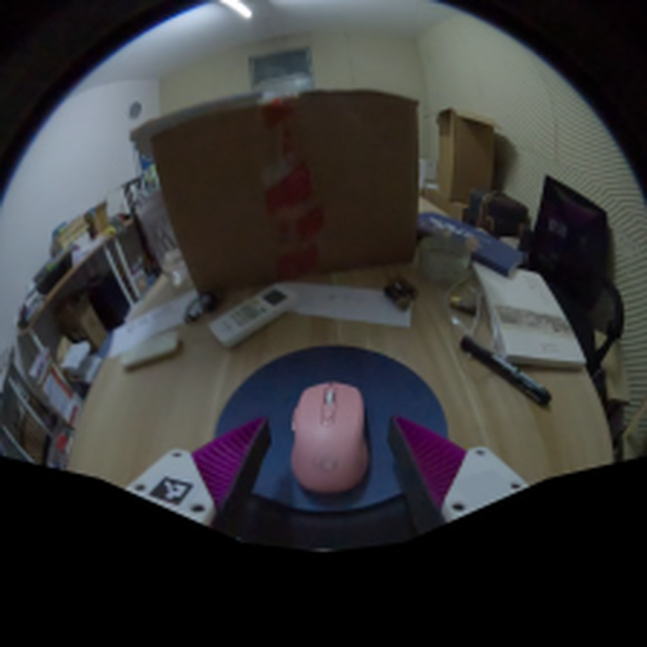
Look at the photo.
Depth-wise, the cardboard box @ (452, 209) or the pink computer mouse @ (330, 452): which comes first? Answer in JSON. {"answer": "pink computer mouse"}
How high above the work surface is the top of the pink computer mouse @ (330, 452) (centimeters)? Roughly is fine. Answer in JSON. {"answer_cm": 4}
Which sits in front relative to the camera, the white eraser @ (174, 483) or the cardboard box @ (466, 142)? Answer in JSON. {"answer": "white eraser"}
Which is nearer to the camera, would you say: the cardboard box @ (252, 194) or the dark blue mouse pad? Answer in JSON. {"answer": "dark blue mouse pad"}
